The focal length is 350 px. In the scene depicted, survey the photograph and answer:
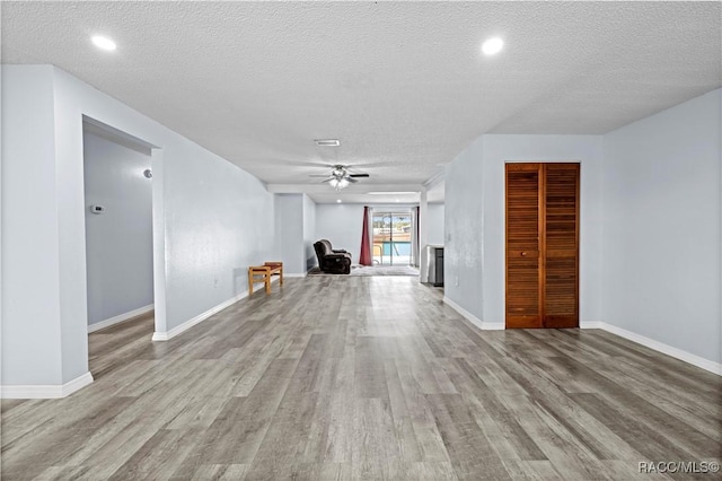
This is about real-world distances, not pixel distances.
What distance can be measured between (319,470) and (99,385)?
2.07 meters

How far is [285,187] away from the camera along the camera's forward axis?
8.52 m

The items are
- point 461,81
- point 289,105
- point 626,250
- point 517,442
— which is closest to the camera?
point 517,442

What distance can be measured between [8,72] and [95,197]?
2166mm

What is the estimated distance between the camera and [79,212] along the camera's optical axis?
8.98ft

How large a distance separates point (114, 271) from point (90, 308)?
22.9 inches

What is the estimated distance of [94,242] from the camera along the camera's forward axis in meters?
4.35

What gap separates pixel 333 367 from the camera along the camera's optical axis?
303cm

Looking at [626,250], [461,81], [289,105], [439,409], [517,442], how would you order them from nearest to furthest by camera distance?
[517,442] → [439,409] → [461,81] → [289,105] → [626,250]

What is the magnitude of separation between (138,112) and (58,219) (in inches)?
55.3

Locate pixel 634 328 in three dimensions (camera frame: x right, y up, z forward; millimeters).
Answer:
(2956, -945, 3799)

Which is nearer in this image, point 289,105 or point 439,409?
point 439,409

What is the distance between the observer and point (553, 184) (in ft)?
14.1

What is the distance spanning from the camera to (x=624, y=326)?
3.95m

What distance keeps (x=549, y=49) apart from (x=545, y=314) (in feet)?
10.3

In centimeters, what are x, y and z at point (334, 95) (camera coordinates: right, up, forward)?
(-22, 122, 296)

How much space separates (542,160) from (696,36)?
86.6 inches

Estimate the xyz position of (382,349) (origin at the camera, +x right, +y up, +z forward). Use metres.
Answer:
(0.22, -1.08, 3.50)

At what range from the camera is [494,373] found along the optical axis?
9.51 ft

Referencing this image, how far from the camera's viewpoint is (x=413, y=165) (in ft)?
19.8

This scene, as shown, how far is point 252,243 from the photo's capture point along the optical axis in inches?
281

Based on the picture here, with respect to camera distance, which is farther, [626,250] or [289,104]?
[626,250]

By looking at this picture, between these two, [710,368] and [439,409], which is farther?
[710,368]
